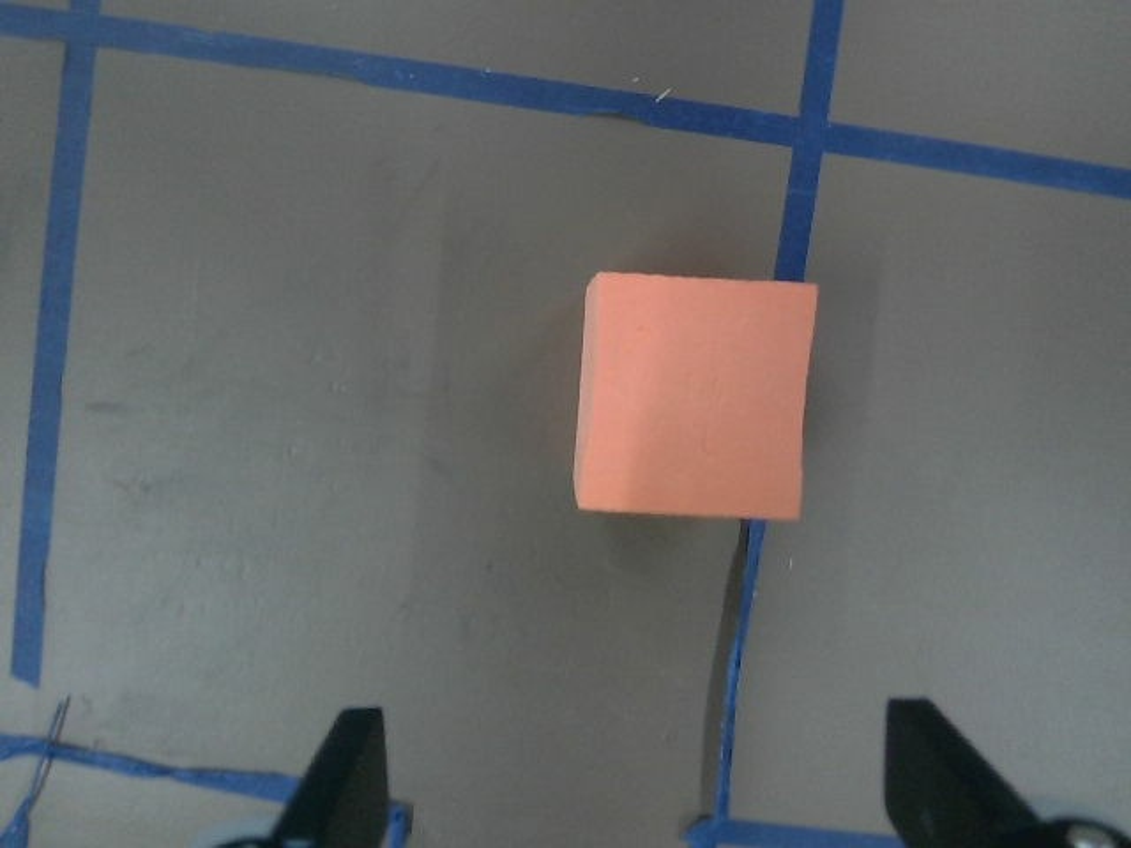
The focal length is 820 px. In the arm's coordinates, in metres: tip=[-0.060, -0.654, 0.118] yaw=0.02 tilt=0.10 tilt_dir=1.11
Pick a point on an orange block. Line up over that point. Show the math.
Orange block: pixel (693, 363)
Spot straight below the gripper: (592, 591)
Gap right in the picture ~ 0.023 m
Gap up in the picture ~ 0.074 m
Picture right, in the arm's axes = (cos(yaw), sin(yaw)) = (cos(0.02), sin(0.02)) = (1.000, 0.020)
Picture up, in the arm's axes = (-sin(yaw), cos(yaw)) = (-0.020, 1.000)
Move = gap right * picture right + gap up * picture up = 0.023 * (1.000, 0.020) + 0.074 * (-0.020, 1.000) = (0.022, 0.074) m
Target = tip + move = (-0.060, -0.654) + (0.022, 0.074) = (-0.038, -0.580) m
Distance to move = sqrt(0.022**2 + 0.074**2) = 0.077 m
Lined up before moving (within 0.02 m)? 0.077 >= 0.02, so no
